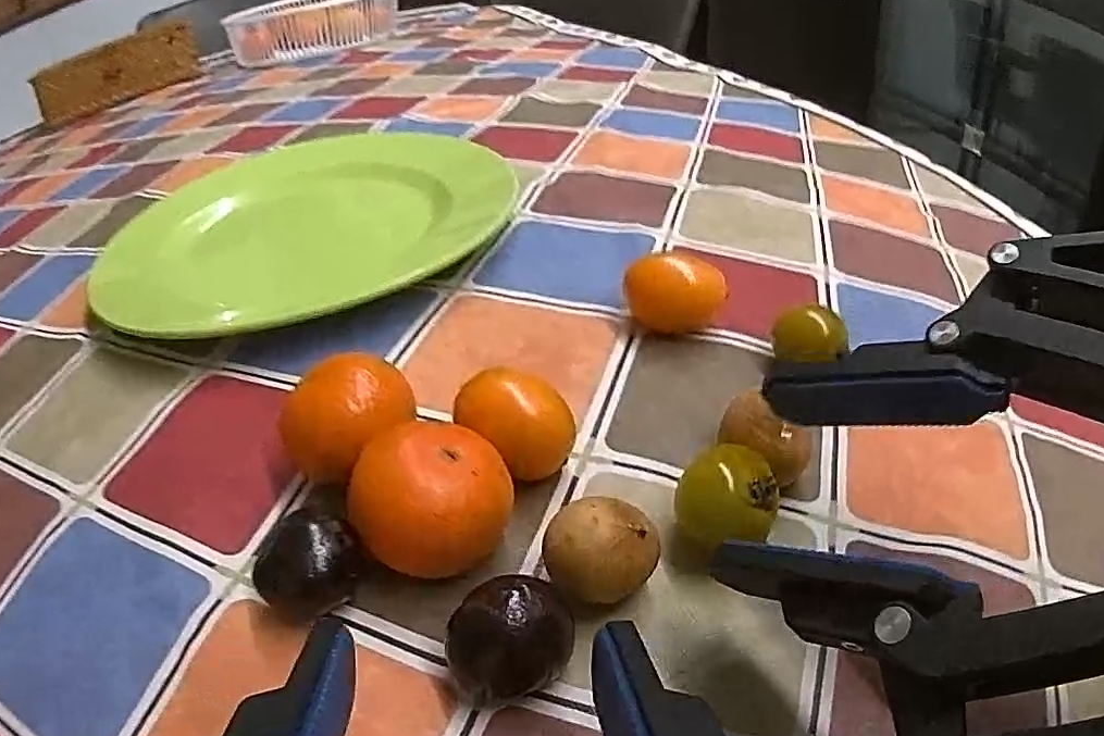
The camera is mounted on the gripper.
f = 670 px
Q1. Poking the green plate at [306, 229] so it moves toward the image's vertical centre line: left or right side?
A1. left

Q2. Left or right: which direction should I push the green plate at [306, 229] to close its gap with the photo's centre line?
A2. right

